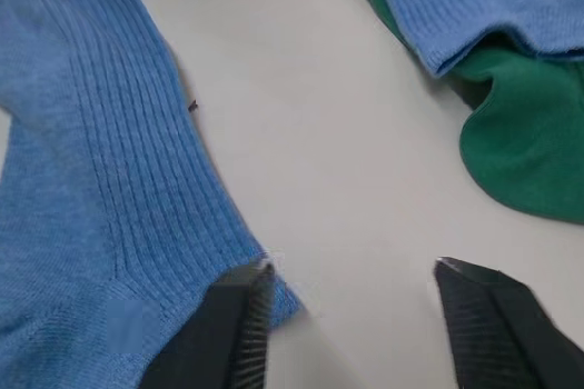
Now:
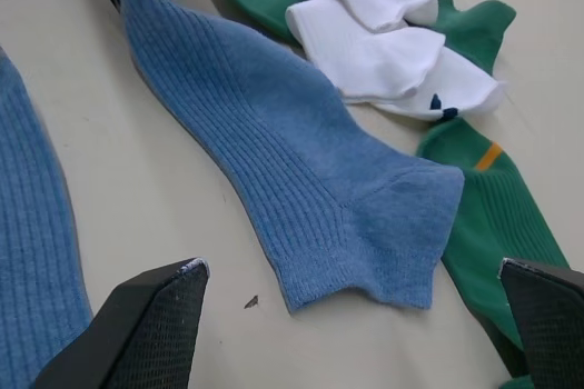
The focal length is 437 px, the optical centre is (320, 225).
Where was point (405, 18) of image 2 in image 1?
out of view
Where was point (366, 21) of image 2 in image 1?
out of view
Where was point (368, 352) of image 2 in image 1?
[316, 122]
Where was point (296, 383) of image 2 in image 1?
[243, 159]
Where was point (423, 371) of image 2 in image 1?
[378, 128]
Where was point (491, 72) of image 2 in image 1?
out of view
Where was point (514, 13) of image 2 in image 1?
out of view
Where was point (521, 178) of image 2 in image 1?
out of view
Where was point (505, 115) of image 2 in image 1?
out of view
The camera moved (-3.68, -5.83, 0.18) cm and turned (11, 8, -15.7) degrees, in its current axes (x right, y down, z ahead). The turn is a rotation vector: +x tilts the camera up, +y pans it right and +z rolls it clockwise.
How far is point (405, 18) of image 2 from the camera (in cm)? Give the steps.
In image 1: out of view, so can't triangulate
Estimated depth ≈ 27.5 cm
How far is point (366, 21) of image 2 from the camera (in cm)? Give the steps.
In image 1: out of view, so can't triangulate
Estimated depth ≈ 25.8 cm
